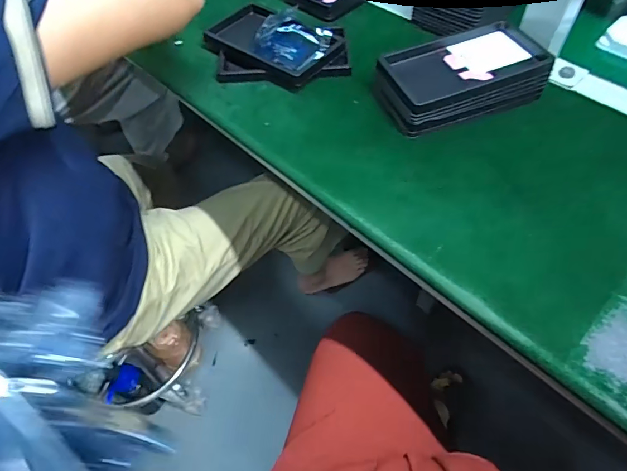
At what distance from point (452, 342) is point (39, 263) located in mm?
892

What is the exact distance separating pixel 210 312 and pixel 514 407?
28.96 inches

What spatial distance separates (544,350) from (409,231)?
0.455 feet

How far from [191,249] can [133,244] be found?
8.7 centimetres

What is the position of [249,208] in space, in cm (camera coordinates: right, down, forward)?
(-11.0, -4.6, 72.6)

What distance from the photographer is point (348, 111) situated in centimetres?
46.3

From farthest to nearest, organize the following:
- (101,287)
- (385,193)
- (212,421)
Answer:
1. (212,421)
2. (101,287)
3. (385,193)

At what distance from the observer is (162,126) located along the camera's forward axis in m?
1.386

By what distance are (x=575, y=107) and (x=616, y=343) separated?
278mm

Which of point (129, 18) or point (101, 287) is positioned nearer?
point (129, 18)

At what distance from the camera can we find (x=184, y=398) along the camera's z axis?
0.977 m

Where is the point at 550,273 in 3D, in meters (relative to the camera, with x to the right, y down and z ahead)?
(0.191, 0.030, 0.339)

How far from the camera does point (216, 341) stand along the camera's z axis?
43.53 inches

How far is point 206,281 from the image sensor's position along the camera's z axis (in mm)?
697

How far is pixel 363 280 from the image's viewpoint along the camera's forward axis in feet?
3.800

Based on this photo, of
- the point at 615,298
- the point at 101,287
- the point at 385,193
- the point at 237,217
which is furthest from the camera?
the point at 237,217

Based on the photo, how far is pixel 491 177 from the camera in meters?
0.398

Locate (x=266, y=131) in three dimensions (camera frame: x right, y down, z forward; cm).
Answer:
(-5.1, -11.2, 45.6)

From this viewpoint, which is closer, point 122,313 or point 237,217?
point 122,313

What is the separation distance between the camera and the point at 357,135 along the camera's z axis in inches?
17.40

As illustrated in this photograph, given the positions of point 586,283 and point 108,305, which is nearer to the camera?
point 586,283

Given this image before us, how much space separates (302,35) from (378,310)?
754 millimetres

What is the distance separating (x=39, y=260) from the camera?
48.7 cm
